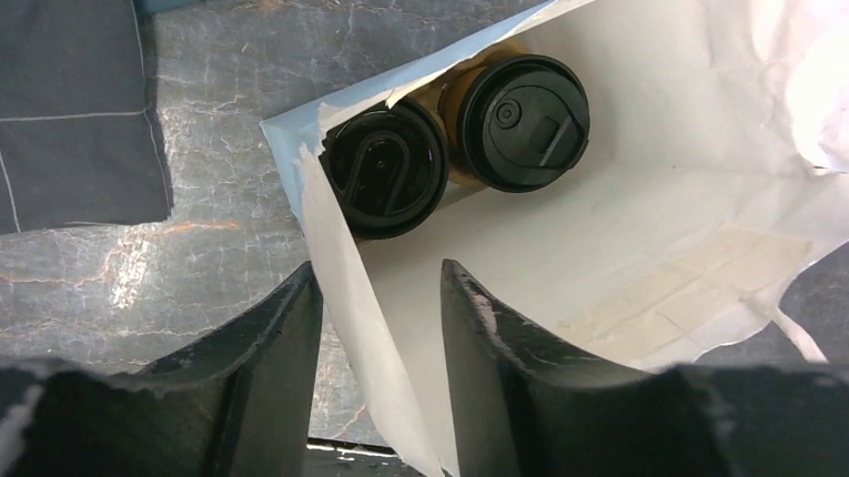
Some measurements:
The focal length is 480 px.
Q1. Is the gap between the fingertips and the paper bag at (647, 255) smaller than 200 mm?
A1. yes

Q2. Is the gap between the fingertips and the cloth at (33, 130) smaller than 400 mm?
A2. yes

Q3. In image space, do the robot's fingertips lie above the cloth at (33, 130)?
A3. no

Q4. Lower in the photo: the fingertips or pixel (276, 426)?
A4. pixel (276, 426)

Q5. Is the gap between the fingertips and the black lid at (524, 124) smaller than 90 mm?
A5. no

